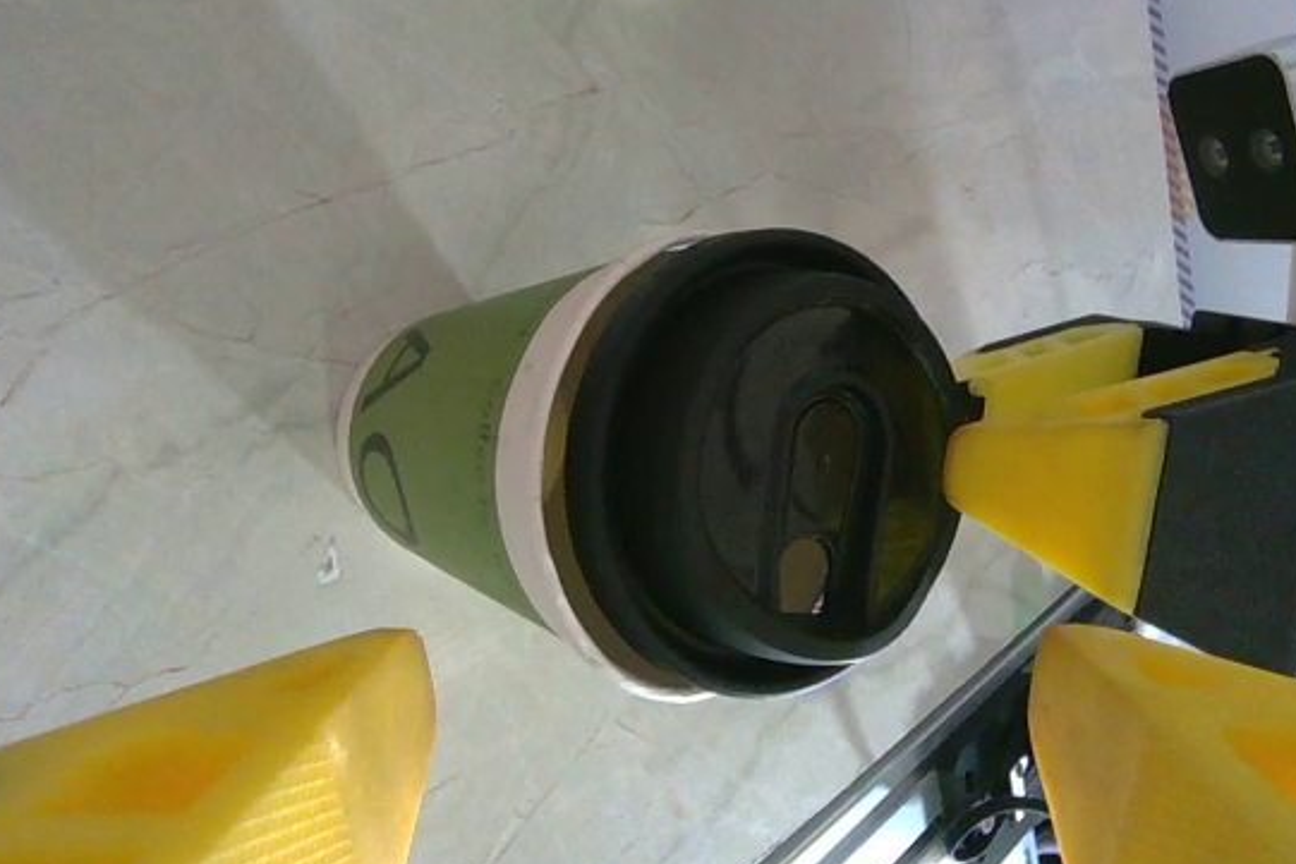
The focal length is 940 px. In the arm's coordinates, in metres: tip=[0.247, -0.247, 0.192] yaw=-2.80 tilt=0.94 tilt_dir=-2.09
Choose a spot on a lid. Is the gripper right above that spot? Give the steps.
Lid: at (770, 403)
Where the gripper would land: (179, 536)
Gap right in the image ≈ 0.054 m
Gap up in the image ≈ 0.029 m
Image right, in the arm's axes = (cos(yaw), sin(yaw)) = (cos(-2.80), sin(-2.80)) = (-0.942, -0.335)
Image up, in the arm's axes = (-sin(yaw), cos(yaw)) = (0.335, -0.942)
Move = gap right * image right + gap up * image up = 0.054 * (-0.942, -0.335) + 0.029 * (0.335, -0.942) = (-0.041, -0.045) m
New position = tip + move = (0.247, -0.247) + (-0.041, -0.045) = (0.206, -0.292) m
Distance to move = sqrt((-0.041)^2 + (-0.045)^2) = 0.061 m
Lined up (within 0.02 m)? 0.061 >= 0.02, so no
